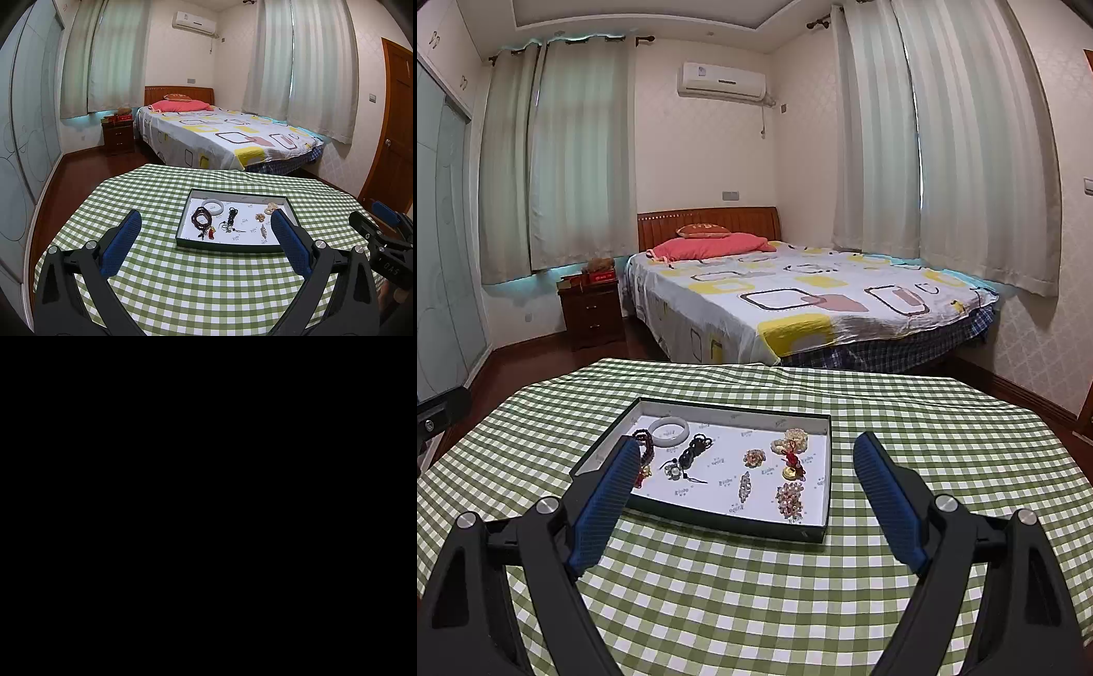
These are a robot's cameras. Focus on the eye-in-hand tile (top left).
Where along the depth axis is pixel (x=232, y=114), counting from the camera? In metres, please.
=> approximately 2.11 m
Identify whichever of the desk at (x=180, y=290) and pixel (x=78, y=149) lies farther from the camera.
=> pixel (x=78, y=149)
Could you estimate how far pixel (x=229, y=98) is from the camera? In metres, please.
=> approximately 2.62 m
